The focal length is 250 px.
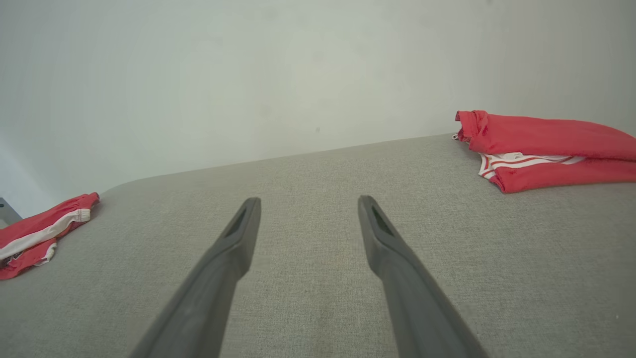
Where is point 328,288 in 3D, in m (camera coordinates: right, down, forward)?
(0.009, 0.080, 0.209)

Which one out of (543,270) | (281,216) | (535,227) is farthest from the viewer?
(281,216)

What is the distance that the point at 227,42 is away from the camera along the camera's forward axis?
21.32 inches

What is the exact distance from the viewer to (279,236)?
0.27 metres

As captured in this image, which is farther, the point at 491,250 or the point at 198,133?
the point at 198,133

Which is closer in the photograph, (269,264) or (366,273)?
(366,273)

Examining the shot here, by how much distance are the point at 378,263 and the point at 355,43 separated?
0.55 m

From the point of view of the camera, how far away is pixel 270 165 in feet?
1.50

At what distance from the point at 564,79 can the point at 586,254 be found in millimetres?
519

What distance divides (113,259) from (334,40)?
1.822ft

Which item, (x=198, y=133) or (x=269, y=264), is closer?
(x=269, y=264)

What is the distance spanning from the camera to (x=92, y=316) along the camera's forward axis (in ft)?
0.80

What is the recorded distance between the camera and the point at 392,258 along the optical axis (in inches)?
3.05

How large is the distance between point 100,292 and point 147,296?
0.07 m

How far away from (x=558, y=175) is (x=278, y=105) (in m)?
0.54

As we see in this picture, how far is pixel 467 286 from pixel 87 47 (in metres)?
0.94

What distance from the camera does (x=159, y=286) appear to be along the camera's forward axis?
0.25 meters

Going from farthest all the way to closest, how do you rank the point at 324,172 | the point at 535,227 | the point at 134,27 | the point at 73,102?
1. the point at 73,102
2. the point at 134,27
3. the point at 324,172
4. the point at 535,227

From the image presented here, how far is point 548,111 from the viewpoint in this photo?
51.6 centimetres

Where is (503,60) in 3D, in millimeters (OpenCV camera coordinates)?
(384, -282, 483)

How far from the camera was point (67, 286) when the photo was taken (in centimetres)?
28.7

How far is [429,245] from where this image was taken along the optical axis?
0.22 m

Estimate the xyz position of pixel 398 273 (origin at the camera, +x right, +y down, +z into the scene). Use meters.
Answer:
(0.024, 0.023, 0.073)
